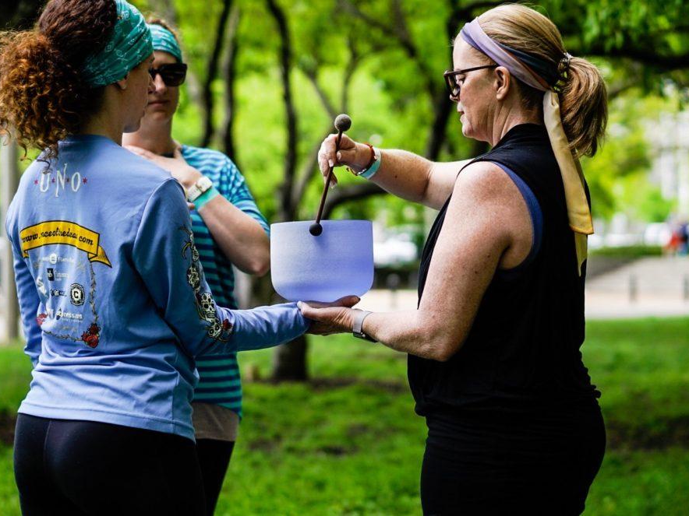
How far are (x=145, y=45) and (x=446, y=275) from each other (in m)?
0.93

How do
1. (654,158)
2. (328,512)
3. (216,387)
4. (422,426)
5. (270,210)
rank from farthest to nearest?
1. (654,158)
2. (270,210)
3. (422,426)
4. (328,512)
5. (216,387)

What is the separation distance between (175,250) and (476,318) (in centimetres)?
75

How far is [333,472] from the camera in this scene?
21.1 feet

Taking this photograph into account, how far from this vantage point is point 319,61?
575 inches

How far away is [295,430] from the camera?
27.0ft

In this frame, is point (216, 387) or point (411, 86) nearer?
point (216, 387)

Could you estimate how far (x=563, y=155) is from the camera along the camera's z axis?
7.39 ft

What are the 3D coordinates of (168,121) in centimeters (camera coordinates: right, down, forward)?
(-57, -45, 292)

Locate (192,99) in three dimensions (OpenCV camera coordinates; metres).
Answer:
(-2.00, -2.10, 11.86)

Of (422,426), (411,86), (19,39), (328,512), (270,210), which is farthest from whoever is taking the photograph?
(270,210)

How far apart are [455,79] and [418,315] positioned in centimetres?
65

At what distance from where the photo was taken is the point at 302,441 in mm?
7612

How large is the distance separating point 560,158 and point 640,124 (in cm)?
2588

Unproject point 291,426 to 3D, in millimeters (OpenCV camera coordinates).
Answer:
(-490, 1574, 8358)

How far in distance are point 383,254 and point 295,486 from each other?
3059 cm

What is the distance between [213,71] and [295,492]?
18.6ft

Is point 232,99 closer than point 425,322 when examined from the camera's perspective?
No

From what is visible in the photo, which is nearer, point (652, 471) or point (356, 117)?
point (652, 471)

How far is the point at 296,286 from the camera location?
2.48 metres

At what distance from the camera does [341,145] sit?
2.77 metres

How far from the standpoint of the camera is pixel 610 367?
1256 centimetres

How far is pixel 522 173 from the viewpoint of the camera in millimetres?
2187
